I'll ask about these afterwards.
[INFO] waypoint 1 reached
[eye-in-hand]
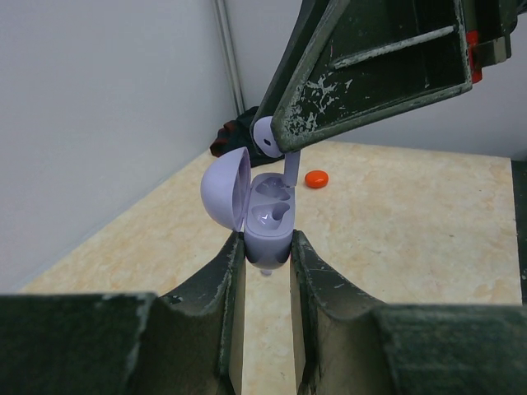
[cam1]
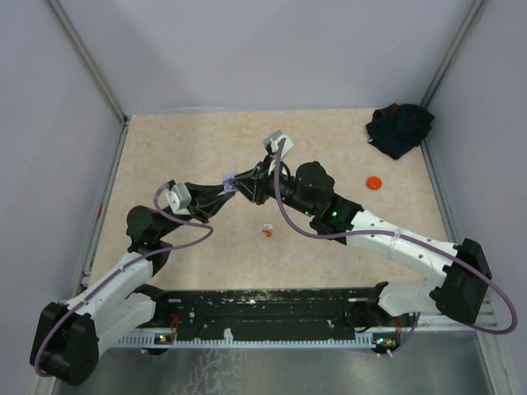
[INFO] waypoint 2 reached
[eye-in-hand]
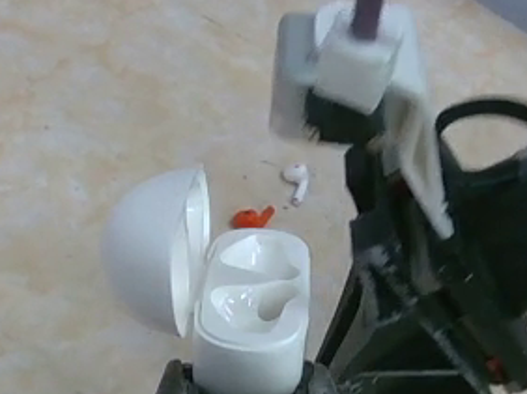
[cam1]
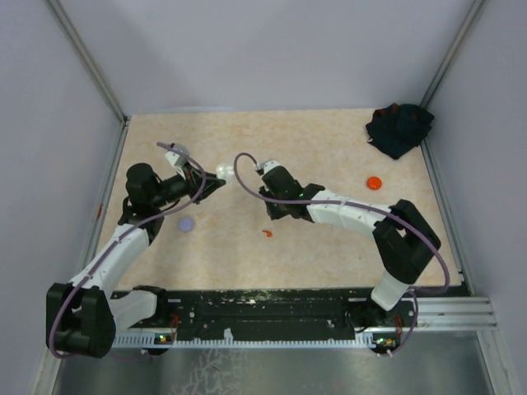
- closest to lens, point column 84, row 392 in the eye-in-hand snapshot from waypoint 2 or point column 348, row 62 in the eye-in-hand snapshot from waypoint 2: point column 348, row 62 in the eye-in-hand snapshot from waypoint 2
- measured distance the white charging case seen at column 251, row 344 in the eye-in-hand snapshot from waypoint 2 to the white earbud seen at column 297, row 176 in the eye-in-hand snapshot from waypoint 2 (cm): 40
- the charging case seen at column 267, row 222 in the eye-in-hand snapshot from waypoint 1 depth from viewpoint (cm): 13
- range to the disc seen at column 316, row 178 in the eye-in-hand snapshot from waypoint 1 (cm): 66
